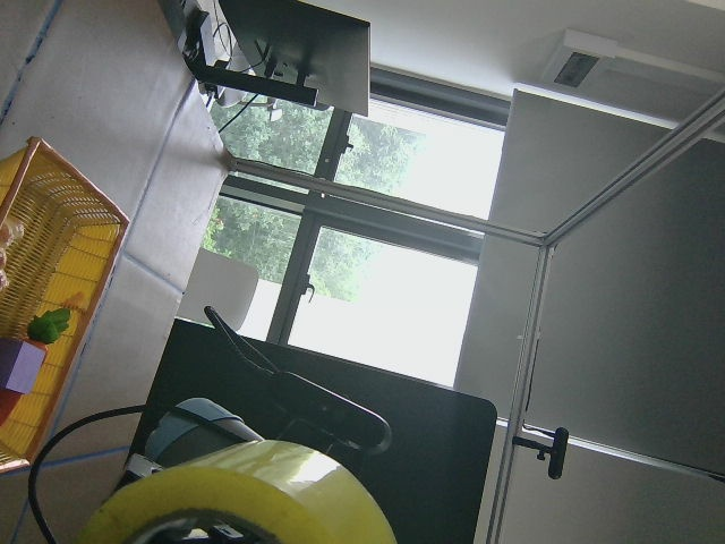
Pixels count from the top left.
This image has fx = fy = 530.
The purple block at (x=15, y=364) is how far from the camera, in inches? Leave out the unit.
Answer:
25.5
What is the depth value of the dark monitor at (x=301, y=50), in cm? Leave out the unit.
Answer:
120.0
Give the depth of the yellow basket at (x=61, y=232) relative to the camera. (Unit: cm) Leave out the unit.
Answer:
78.6
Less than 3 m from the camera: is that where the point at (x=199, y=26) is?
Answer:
yes
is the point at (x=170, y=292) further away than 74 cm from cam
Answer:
yes
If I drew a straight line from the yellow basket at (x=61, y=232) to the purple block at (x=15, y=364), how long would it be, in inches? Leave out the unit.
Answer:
8.8
